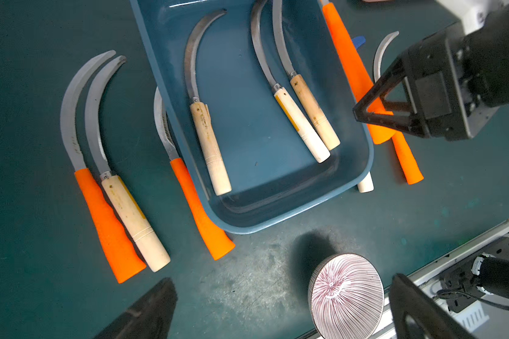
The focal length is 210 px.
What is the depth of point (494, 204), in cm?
44.5
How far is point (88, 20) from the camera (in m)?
0.288
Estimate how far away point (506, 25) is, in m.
0.117
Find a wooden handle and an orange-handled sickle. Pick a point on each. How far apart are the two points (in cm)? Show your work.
Wooden handle: at (199, 109), depth: about 29.3 cm
Orange-handled sickle: at (220, 244), depth: about 28.4 cm
Difference across the image: about 18.0 cm
Depth difference = 29.3 - 28.4 = 0.9 cm
Total distance = sqrt(difference across the image^2 + depth difference^2) = sqrt(18.0^2 + 0.9^2) = 18.0 cm
